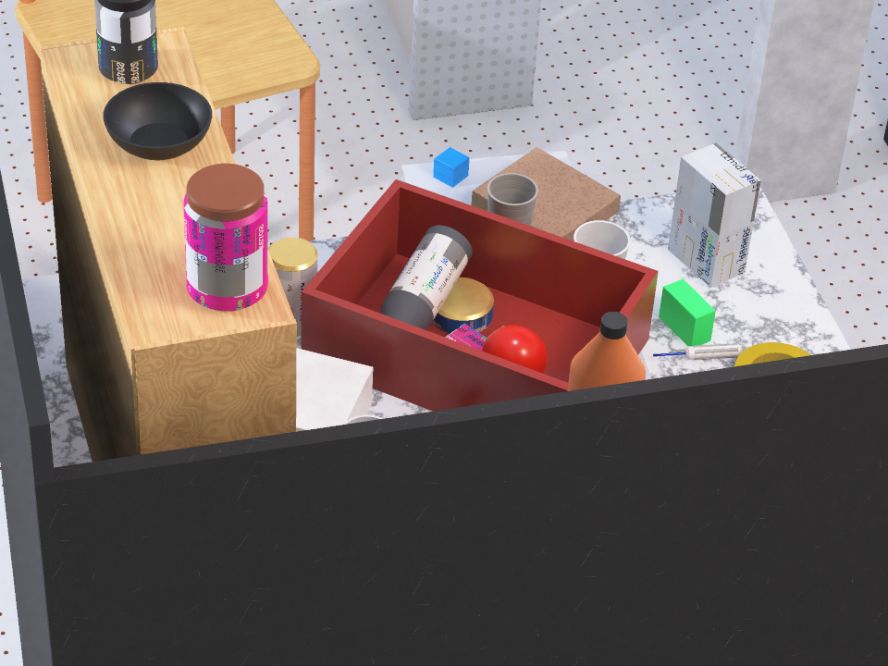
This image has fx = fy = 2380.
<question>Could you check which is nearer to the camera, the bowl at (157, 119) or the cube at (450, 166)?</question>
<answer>Closer: the bowl</answer>
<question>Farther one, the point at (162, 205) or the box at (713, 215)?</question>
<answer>The box at (713, 215) is further away.</answer>
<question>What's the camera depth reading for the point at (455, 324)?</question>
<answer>3.1 meters or so.</answer>
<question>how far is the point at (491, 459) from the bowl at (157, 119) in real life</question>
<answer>Straight line: 0.5 meters.</answer>
